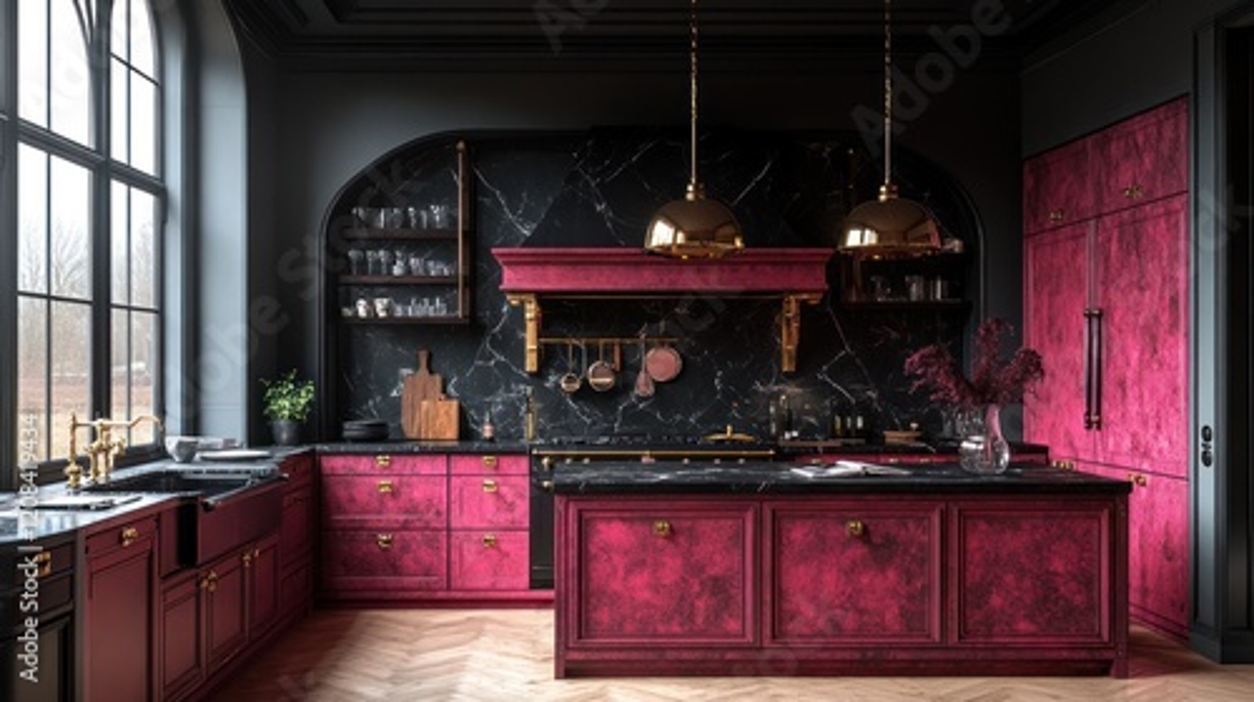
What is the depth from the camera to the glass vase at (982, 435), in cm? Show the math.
Edges: (988, 404), (988, 474)
True size across the view ~ 30.7 cm
Size in pixels = 474 - 404 = 70 px
Focal length ~ 1030 px
Distance from the camera = focal length * true size / size in pixels = 1030 * 30.7 / 70 = 451.7 cm
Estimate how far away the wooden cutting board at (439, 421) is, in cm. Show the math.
Edges: (443, 395), (443, 441)
True size across the view ~ 28.5 cm
Size in pixels = 441 - 395 = 46 px
Distance from the camera = focal length * true size / size in pixels = 1030 * 28.5 / 46 = 638.2 cm
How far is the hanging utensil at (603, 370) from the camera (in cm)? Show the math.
Edges: (600, 340), (600, 392)
True size across the view ~ 32.9 cm
Size in pixels = 392 - 340 = 52 px
Distance from the camera = focal length * true size / size in pixels = 1030 * 32.9 / 52 = 651.7 cm
